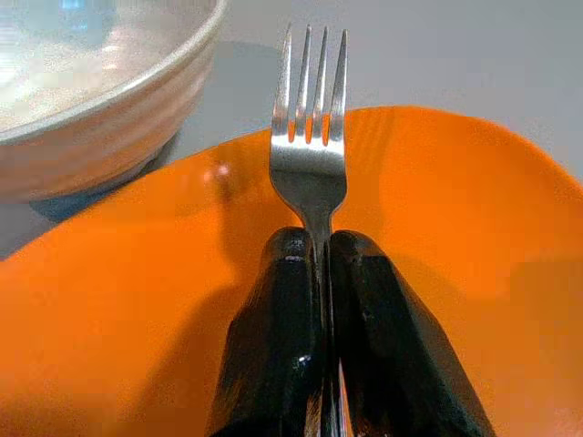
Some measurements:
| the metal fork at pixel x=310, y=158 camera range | 12.1 centimeters |
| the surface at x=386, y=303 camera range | 6.6 centimeters |
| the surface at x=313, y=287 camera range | 7.2 centimeters |
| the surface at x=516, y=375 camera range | 9.8 centimeters |
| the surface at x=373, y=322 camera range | 6.3 centimeters |
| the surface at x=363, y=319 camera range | 6.5 centimeters |
